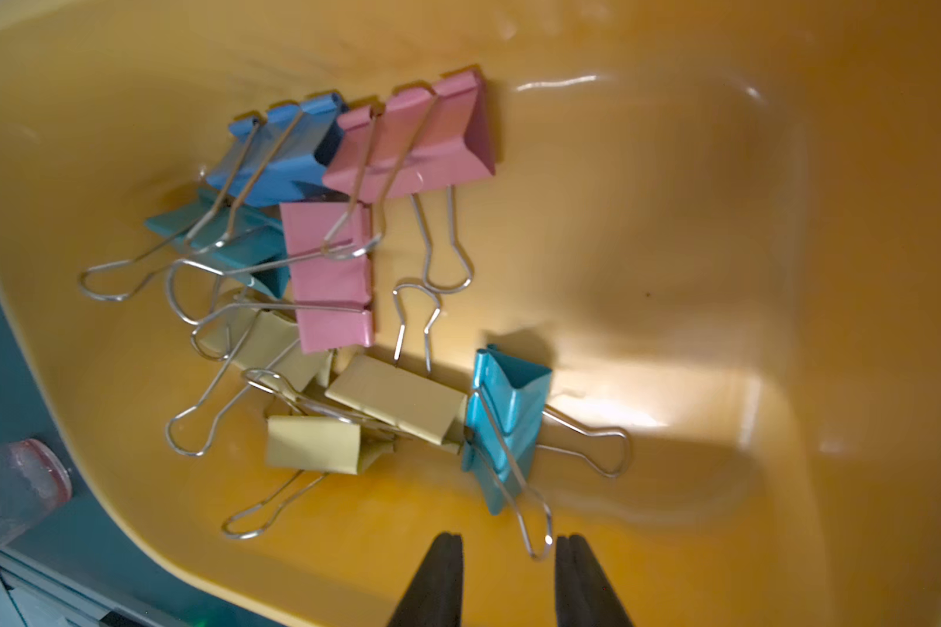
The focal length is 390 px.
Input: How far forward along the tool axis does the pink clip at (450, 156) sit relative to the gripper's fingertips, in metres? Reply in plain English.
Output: Counting only the direction the gripper points, the pink clip at (450, 156) is ahead of the jaw tips by 0.060 metres.
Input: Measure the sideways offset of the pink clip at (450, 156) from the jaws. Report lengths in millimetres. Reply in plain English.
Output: To line the gripper up with the pink clip at (450, 156), it needs to move 14 millimetres to the left.
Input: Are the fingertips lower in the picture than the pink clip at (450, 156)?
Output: Yes.
